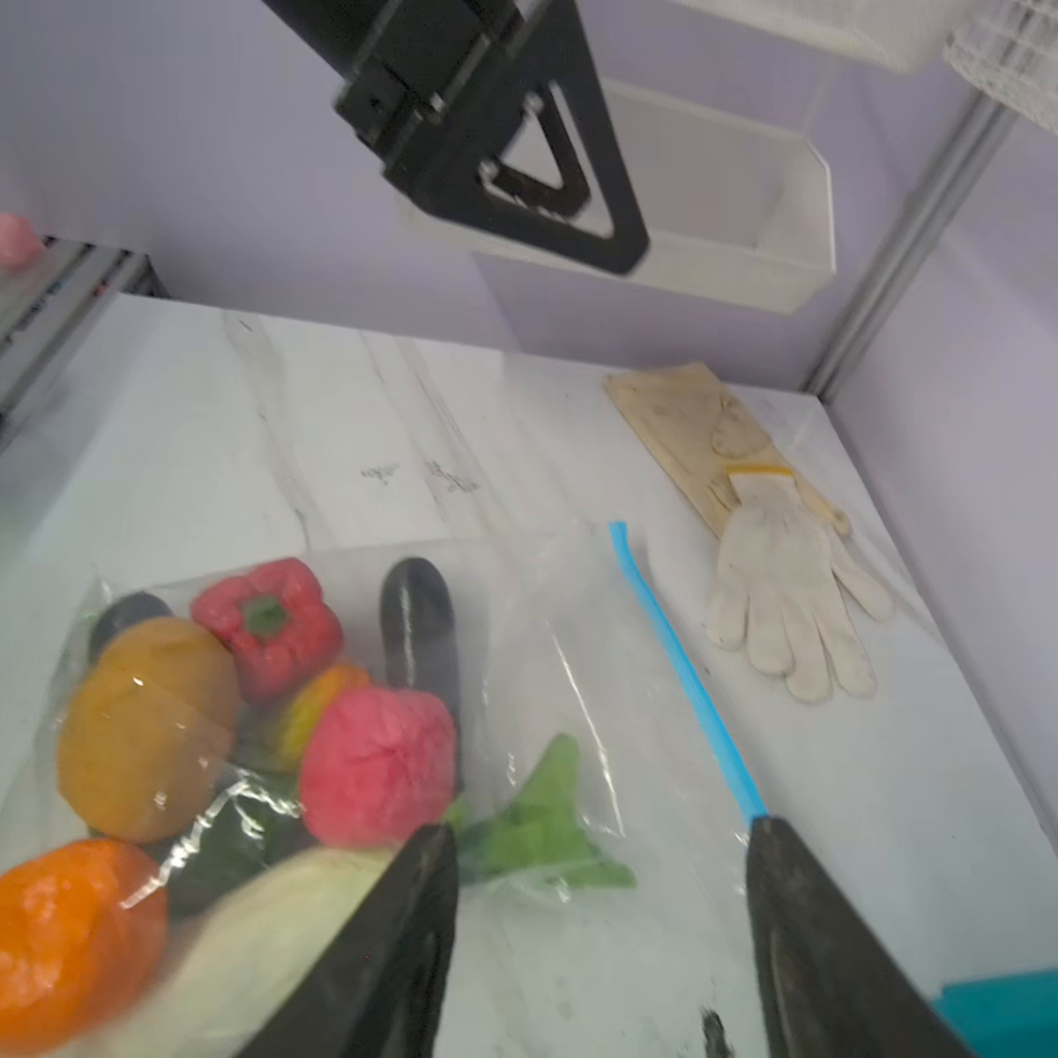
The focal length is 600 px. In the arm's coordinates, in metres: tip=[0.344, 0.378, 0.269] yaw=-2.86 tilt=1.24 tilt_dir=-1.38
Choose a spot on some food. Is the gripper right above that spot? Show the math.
Food: at (55, 949)
Going straight down, the gripper lands at: (443, 1025)
Offset right in the image ≈ -0.132 m
Offset up in the image ≈ 0.009 m
Image right, in the arm's axes = (cos(yaw), sin(yaw)) = (cos(-2.86), sin(-2.86)) = (-0.961, -0.278)
Image up, in the arm's axes = (-sin(yaw), cos(yaw)) = (0.278, -0.961)
Move = offset right × image right + offset up × image up = -0.132 × (-0.961, -0.278) + 0.009 × (0.278, -0.961) = (0.129, 0.028) m
Goal = tip + move = (0.344, 0.378) + (0.129, 0.028) = (0.473, 0.406) m
Distance to move = √(0.129² + 0.028²) = 0.132 m
Lined up (within 0.02 m)? 0.132 ≥ 0.02, so no
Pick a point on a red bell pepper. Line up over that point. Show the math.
Red bell pepper: at (261, 611)
Going straight down, the gripper lands at: (443, 1025)
Offset right in the image ≈ -0.118 m
Offset up in the image ≈ 0.140 m
Image right, in the arm's axes = (cos(yaw), sin(yaw)) = (cos(-2.86), sin(-2.86)) = (-0.961, -0.278)
Image up, in the arm's axes = (-sin(yaw), cos(yaw)) = (0.278, -0.961)
Move = offset right × image right + offset up × image up = -0.118 × (-0.961, -0.278) + 0.140 × (0.278, -0.961) = (0.152, -0.102) m
Goal = tip + move = (0.344, 0.378) + (0.152, -0.102) = (0.496, 0.276) m
Distance to move = √(0.152² + (-0.102)²) = 0.183 m
Lined up to begin with (within 0.02 m)? 0.183 ≥ 0.02, so no
